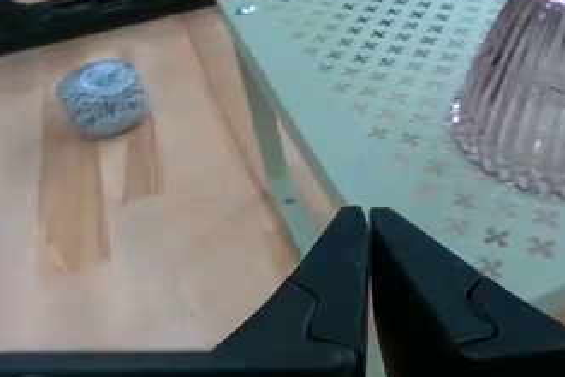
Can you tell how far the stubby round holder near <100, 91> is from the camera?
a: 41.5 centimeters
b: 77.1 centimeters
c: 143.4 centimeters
a
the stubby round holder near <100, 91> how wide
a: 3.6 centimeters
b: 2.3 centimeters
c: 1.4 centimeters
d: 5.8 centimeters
d
